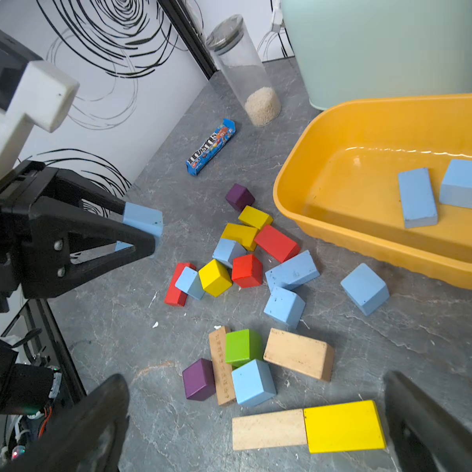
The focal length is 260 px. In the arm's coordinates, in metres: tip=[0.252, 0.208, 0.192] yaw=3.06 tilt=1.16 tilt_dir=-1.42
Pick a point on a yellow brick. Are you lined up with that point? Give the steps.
Yellow brick: pixel (343, 426)
Where the gripper would land if lowered vertically: (354, 419)
Gap right in the image ~ -0.011 m
Gap up in the image ~ -0.005 m
Image right, in the arm's axes = (cos(yaw), sin(yaw)) = (cos(3.06), sin(3.06)) = (-0.997, 0.082)
Image up, in the arm's axes = (-sin(yaw), cos(yaw)) = (-0.082, -0.997)
Move = gap right * image right + gap up * image up = -0.011 * (-0.997, 0.082) + (-0.005) * (-0.082, -0.997) = (0.011, 0.004) m
New position = tip + move = (0.252, 0.208) + (0.011, 0.004) = (0.263, 0.212) m
Length of the move = sqrt(0.011**2 + 0.004**2) = 0.012 m
Lined up (within 0.02 m)? 0.012 < 0.02, so yes
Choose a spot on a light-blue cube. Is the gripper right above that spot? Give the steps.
Light-blue cube: pixel (466, 172)
Where the gripper would land if lowered vertically: (354, 419)
Gap right in the image ~ 0.144 m
Gap up in the image ~ 0.175 m
Image right, in the arm's axes = (cos(yaw), sin(yaw)) = (cos(3.06), sin(3.06)) = (-0.997, 0.082)
Image up, in the arm's axes = (-sin(yaw), cos(yaw)) = (-0.082, -0.997)
Move = gap right * image right + gap up * image up = 0.144 * (-0.997, 0.082) + 0.175 * (-0.082, -0.997) = (-0.158, -0.163) m
New position = tip + move = (0.252, 0.208) + (-0.158, -0.163) = (0.094, 0.045) m
Length of the move = sqrt((-0.158)**2 + (-0.163)**2) = 0.227 m
Lined up (within 0.02 m)? 0.227 >= 0.02, so no
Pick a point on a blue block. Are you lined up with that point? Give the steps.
Blue block: pixel (364, 286)
Where the gripper would land if lowered vertically: (354, 419)
Gap right in the image ~ 0.032 m
Gap up in the image ~ 0.095 m
Image right, in the arm's axes = (cos(yaw), sin(yaw)) = (cos(3.06), sin(3.06)) = (-0.997, 0.082)
Image up, in the arm's axes = (-sin(yaw), cos(yaw)) = (-0.082, -0.997)
Move = gap right * image right + gap up * image up = 0.032 * (-0.997, 0.082) + 0.095 * (-0.082, -0.997) = (-0.040, -0.092) m
New position = tip + move = (0.252, 0.208) + (-0.040, -0.092) = (0.212, 0.116) m
Length of the move = sqrt((-0.040)**2 + (-0.092)**2) = 0.100 m
Lined up (within 0.02 m)? 0.100 >= 0.02, so no
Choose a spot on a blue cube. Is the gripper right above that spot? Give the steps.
Blue cube: pixel (251, 377)
Where the gripper would land if lowered vertically: (354, 419)
Gap right in the image ~ -0.088 m
Gap up in the image ~ 0.032 m
Image right, in the arm's axes = (cos(yaw), sin(yaw)) = (cos(3.06), sin(3.06)) = (-0.997, 0.082)
Image up, in the arm's axes = (-sin(yaw), cos(yaw)) = (-0.082, -0.997)
Move = gap right * image right + gap up * image up = -0.088 * (-0.997, 0.082) + 0.032 * (-0.082, -0.997) = (0.085, -0.039) m
New position = tip + move = (0.252, 0.208) + (0.085, -0.039) = (0.337, 0.169) m
Length of the move = sqrt(0.085**2 + (-0.039)**2) = 0.094 m
Lined up (within 0.02 m)? 0.094 >= 0.02, so no
